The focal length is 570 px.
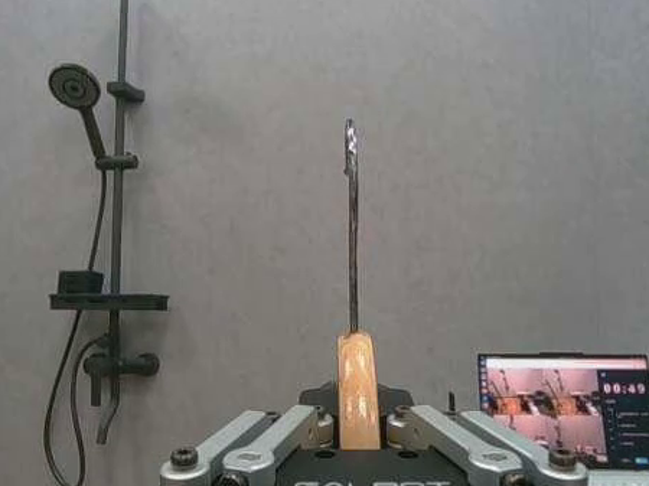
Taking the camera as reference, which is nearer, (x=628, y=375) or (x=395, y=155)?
(x=628, y=375)

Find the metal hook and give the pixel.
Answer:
(349, 224)

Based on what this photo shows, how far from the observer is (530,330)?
130.3 cm

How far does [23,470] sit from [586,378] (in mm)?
1413

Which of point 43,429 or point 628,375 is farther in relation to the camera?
point 43,429

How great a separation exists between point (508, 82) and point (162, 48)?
0.900 metres

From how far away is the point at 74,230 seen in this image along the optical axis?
4.961 feet

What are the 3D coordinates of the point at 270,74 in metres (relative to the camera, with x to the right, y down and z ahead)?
(-0.138, -0.434, 1.470)

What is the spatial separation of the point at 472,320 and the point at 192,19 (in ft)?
3.494

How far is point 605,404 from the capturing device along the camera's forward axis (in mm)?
1096

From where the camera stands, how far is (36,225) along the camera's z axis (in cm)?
153.1

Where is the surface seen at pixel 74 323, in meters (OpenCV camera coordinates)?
(-0.658, 0.213, 1.471)

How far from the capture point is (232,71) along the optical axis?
148.7 centimetres

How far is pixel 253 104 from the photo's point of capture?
1.469 metres

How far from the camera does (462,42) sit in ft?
4.587

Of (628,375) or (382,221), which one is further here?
(382,221)

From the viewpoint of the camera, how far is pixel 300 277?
1.403 m

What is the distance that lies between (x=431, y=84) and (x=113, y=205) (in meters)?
0.855
